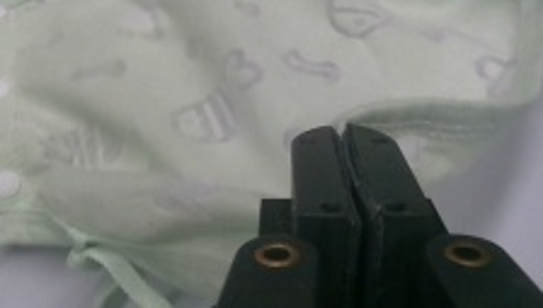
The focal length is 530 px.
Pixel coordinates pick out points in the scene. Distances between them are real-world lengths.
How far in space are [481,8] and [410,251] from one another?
0.135 m

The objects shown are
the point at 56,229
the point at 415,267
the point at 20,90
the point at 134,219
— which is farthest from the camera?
the point at 20,90

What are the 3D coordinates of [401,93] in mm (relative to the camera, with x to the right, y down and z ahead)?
(42, -20, 169)

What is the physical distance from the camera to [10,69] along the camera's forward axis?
199 millimetres

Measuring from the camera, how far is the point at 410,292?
3.03 inches

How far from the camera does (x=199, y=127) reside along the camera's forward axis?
169 mm

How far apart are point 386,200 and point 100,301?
109 mm

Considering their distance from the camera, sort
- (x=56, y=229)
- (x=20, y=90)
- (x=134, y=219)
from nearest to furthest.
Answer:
1. (x=134, y=219)
2. (x=56, y=229)
3. (x=20, y=90)

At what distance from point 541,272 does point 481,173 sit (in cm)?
3.7

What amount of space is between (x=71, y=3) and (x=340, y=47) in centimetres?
11.6

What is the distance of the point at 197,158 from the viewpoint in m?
0.163

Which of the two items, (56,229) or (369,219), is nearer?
(369,219)

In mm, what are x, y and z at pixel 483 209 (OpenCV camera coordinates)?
(71, 18, 173)

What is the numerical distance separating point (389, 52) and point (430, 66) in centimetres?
1.4

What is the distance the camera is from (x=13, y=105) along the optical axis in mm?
189

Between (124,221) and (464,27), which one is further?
(464,27)

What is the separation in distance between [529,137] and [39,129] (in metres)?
0.172

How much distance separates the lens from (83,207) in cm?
15.5

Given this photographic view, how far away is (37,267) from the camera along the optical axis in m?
0.167

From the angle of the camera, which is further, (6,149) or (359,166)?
(6,149)

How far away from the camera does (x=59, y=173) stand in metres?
0.169

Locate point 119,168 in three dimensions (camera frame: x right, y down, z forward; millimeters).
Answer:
(-48, 5, 169)

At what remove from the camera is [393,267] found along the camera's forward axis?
0.253ft
